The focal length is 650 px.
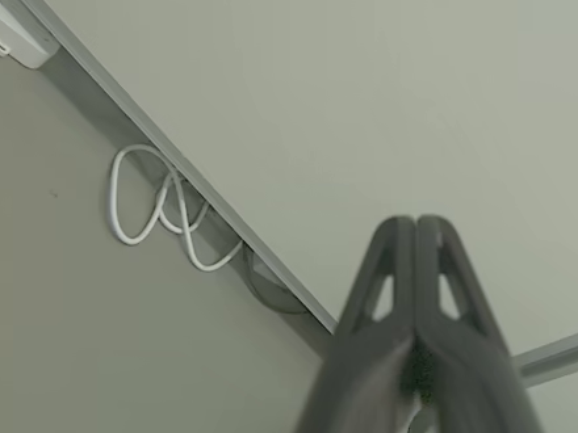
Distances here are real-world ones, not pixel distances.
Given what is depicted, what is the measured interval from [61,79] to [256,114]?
248mm

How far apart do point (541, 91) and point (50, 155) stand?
1.822 ft

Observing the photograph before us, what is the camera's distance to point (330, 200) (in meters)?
0.82

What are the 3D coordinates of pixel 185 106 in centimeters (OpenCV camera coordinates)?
(-11.6, -13.0, 79.3)

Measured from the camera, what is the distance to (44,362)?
2.205 feet

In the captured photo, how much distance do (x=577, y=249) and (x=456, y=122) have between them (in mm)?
244

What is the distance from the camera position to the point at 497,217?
0.78m

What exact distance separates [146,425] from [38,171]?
0.30 m

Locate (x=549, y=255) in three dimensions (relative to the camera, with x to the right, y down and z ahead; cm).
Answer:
(34.0, 5.3, 79.5)

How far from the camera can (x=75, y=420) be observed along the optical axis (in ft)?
2.19

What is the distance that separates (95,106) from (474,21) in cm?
48.9

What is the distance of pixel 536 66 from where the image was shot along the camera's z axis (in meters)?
0.66

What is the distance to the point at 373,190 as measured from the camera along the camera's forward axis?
800 mm

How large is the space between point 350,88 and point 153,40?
22.4cm

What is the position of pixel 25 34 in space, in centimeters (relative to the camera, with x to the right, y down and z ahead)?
(-28.9, -20.6, 78.7)

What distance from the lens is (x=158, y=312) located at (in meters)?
0.81

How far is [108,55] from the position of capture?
2.553 ft

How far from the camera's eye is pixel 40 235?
727 millimetres
